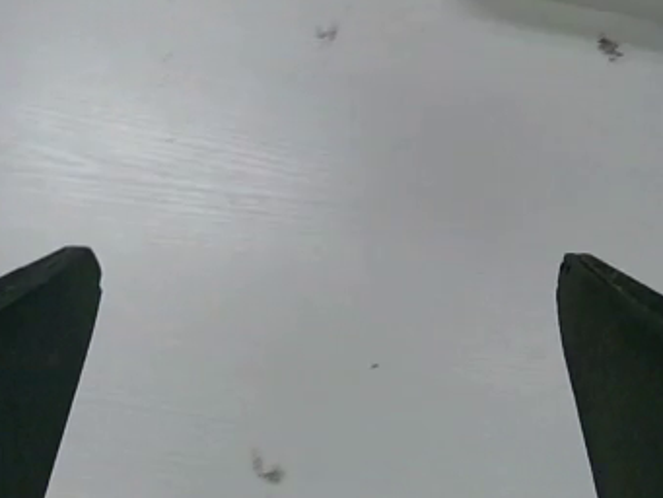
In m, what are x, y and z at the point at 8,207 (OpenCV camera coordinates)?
(-0.187, -0.025, 0.443)

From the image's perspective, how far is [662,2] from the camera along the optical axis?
0.50 metres

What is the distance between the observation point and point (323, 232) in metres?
0.47

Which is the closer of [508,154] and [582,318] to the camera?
[582,318]

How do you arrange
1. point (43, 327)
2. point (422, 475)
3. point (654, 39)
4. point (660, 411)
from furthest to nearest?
point (654, 39) > point (422, 475) > point (43, 327) > point (660, 411)

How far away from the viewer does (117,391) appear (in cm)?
43.3

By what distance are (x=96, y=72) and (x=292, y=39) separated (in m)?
0.12

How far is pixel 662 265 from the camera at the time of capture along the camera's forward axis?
0.49 metres

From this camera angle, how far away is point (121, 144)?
459 millimetres

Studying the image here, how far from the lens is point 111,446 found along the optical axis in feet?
1.40

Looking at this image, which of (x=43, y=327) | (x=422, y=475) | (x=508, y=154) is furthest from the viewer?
(x=508, y=154)

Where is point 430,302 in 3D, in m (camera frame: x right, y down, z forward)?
(0.061, 0.032, 0.466)

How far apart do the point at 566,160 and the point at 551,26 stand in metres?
0.10

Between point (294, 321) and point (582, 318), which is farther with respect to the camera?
point (294, 321)

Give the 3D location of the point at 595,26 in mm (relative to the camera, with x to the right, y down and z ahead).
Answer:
(187, -157, 519)

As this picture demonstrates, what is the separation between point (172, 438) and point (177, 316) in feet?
0.22

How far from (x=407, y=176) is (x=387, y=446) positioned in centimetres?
16.3

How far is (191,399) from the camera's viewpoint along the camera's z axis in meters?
0.44

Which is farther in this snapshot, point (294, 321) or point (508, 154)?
point (508, 154)

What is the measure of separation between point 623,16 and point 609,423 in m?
0.48

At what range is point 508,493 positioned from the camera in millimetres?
450

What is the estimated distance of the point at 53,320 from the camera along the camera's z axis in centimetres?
13.1

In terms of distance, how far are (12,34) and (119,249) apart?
0.503ft
